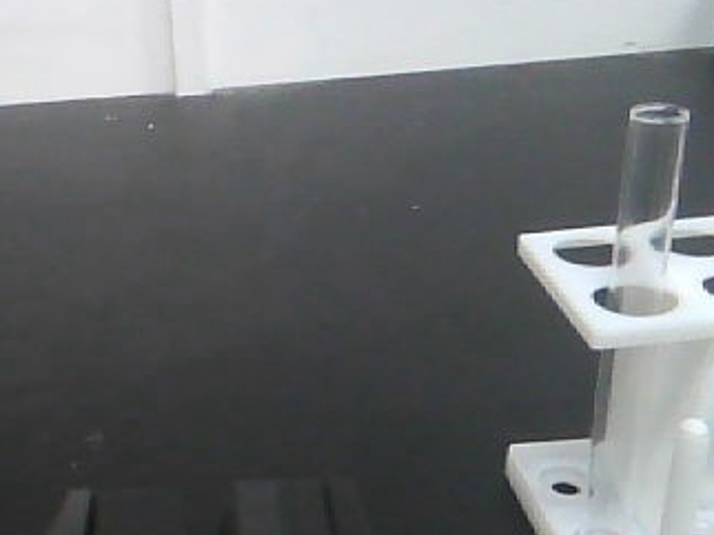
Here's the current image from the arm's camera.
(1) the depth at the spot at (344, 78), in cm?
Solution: Roughly 89.2 centimetres from the viewpoint.
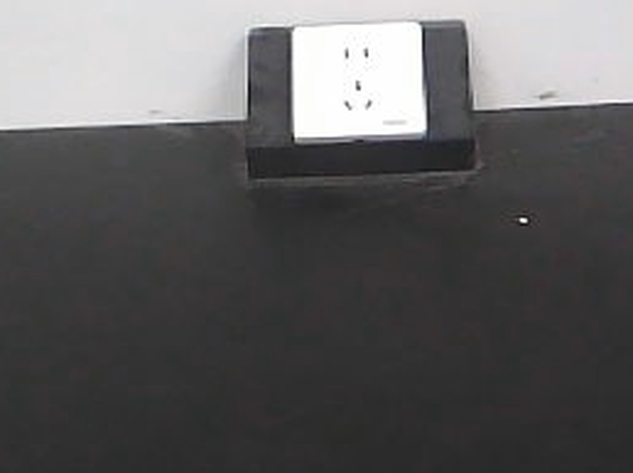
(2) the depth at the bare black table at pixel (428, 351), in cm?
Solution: Roughly 61.9 centimetres from the viewpoint.
